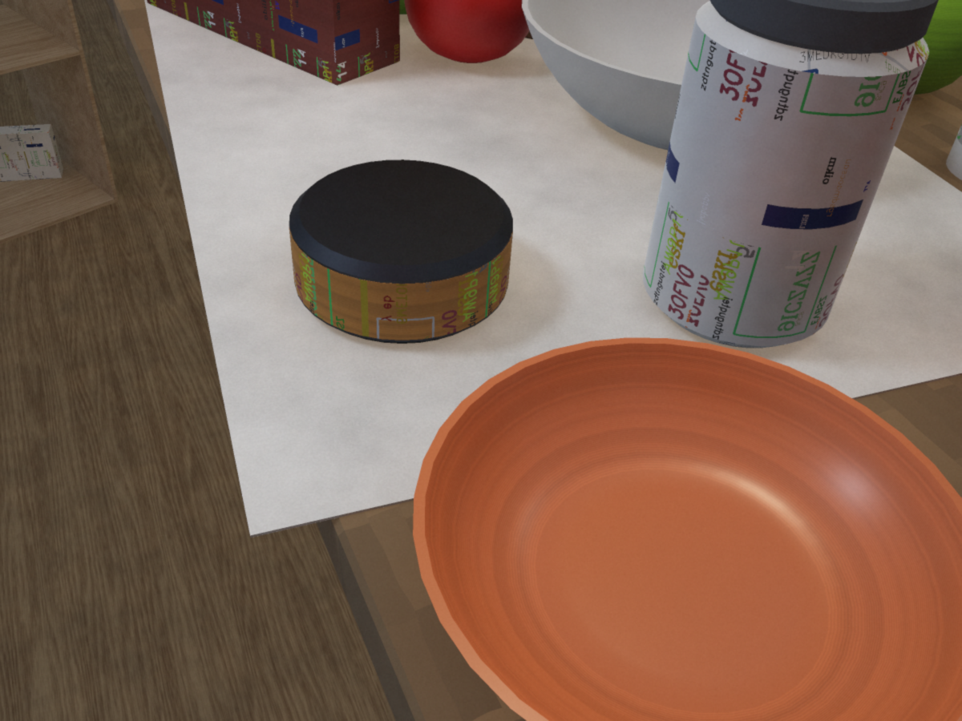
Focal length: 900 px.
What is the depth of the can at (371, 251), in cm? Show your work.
True size ≈ 8.1 cm
Endpoints: (291, 251), (511, 251)
Apparent size = 511 − 291 = 220 px
Depth = focal length × true size / apparent size = 900 × 8.1 / 220 = 33.1 cm
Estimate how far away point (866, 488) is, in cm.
26.6
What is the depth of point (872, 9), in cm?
25.8
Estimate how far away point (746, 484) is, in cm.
28.1
